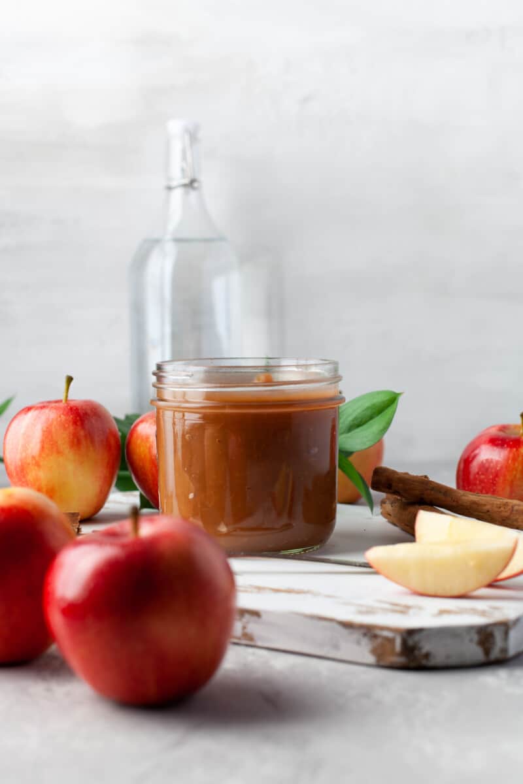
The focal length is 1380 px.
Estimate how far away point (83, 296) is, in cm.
110.0
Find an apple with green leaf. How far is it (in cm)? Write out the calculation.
Pixel: (363, 441)
Edges: (347, 502), (376, 391)
Apparent size = sqrt((376 - 347)**2 + (502 - 391)**2) = 115 px
Actual size ~ 6.9 cm
Depth = focal length * actual size / apparent size = 1380 * 6.9 / 115 = 82.8 cm
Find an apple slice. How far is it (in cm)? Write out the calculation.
Pixel: (442, 565)
Edges: (373, 567), (508, 562)
Apparent size = sqrt((508 - 373)**2 + (567 - 562)**2) = 135 px
Actual size ~ 6.3 cm
Depth = focal length * actual size / apparent size = 1380 * 6.3 / 135 = 64.4 cm
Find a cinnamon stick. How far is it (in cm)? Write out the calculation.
Pixel: (402, 513)
Edges: (381, 507), (442, 513)
Apparent size = sqrt((442 - 381)**2 + (513 - 507)**2) = 61 px
Actual size ~ 3.4 cm
Depth = focal length * actual size / apparent size = 1380 * 3.4 / 61 = 76.9 cm
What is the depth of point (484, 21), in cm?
107.3
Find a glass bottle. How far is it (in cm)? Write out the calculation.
Pixel: (184, 277)
Edges: (146, 409), (195, 122)
Apparent size = sqrt((195 - 146)**2 + (409 - 122)**2) = 291 px
Actual size ~ 22.3 cm
Depth = focal length * actual size / apparent size = 1380 * 22.3 / 291 = 105.8 cm
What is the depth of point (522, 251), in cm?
108.9
